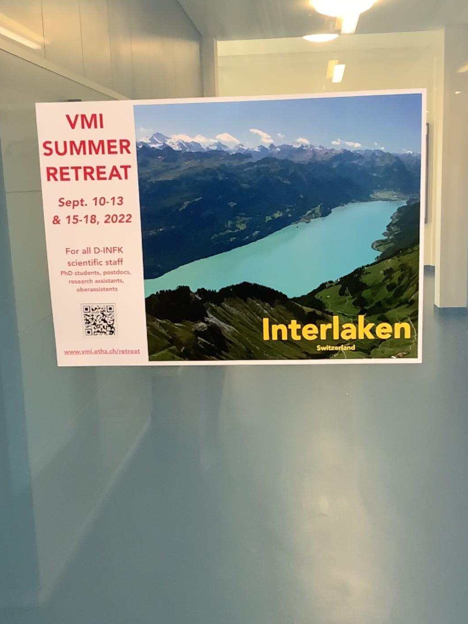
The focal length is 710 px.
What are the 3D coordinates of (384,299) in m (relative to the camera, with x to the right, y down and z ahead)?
(0.17, -0.01, 0.79)

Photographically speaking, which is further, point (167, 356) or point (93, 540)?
point (93, 540)

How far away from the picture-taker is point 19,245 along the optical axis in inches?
101

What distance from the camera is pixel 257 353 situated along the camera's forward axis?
81 cm

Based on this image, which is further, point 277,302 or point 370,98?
point 277,302

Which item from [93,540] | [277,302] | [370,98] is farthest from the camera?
[93,540]

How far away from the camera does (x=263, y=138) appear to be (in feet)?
2.53

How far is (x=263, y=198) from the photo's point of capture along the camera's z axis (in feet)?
2.56

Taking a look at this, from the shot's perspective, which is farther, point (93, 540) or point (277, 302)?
point (93, 540)

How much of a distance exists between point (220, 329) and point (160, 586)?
238 centimetres

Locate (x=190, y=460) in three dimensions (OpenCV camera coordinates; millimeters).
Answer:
(-253, 861, 4179)

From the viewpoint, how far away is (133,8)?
14.9ft

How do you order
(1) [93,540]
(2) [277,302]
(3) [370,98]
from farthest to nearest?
(1) [93,540], (2) [277,302], (3) [370,98]

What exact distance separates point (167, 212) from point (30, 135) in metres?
1.98

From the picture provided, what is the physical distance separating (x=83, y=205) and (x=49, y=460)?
2331mm

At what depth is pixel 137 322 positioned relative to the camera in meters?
0.82

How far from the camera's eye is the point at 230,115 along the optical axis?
78cm

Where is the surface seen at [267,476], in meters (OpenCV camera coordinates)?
(0.18, 0.90, 3.93)

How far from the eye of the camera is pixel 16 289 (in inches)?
102

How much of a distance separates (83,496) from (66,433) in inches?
15.7

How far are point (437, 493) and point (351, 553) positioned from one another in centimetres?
72

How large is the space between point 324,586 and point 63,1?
2.73 m

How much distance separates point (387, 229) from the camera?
770mm
